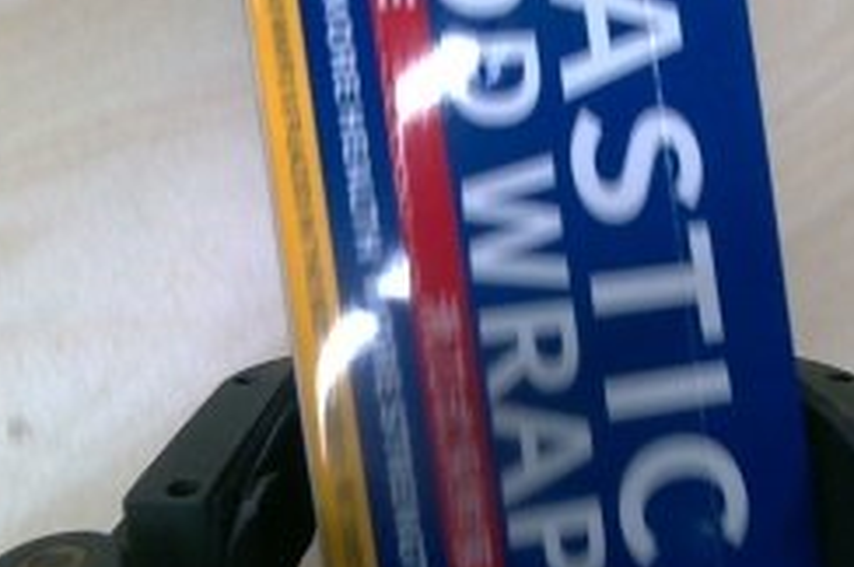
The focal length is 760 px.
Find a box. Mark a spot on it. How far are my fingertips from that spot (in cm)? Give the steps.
Where the fingertips would meet: at (527, 411), depth ~ 11.4 cm
Box: at (509, 103), depth ~ 7.1 cm
Ahead = object depth - fingertip depth = 7.1 - 11.4 = -4.3 cm
Right of the fingertips ~ -0.5 cm
Down from the fingertips ~ -3.2 cm
Total distance = sqrt(ahead**2 + right**2 + down**2) = sqrt((-4.3)**2 + (-0.5)**2 + (-3.2)**2) = 5.4 cm
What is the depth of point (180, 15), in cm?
12.0
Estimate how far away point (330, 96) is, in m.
0.072
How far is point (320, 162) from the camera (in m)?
0.072
